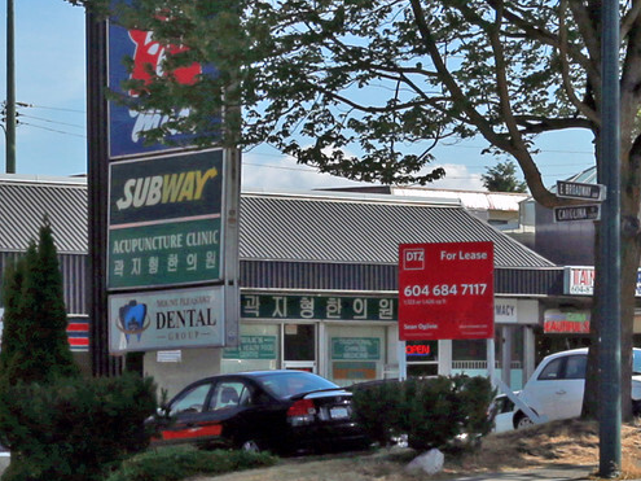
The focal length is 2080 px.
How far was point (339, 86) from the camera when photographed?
23.3 metres

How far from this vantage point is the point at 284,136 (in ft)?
78.2

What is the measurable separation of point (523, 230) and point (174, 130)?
2712cm

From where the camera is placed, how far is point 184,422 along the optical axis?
2604 centimetres

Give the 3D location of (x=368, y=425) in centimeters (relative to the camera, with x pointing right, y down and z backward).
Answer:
(55, 210, -2374)

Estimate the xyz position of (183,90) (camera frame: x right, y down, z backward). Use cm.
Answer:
(-143, -158, -2190)

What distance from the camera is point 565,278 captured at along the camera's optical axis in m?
43.6

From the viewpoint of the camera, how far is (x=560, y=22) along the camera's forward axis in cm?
2384

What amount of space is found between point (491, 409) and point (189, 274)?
406 cm

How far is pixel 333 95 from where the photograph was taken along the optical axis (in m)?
23.5

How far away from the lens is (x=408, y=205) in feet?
149

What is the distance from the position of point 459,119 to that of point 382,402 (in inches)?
132

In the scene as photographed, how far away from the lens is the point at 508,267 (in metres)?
43.3

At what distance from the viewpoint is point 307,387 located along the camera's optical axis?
26.2 m

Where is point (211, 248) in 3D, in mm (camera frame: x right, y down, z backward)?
(-1307, 91, -25418)

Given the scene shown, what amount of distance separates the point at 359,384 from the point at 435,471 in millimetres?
2925
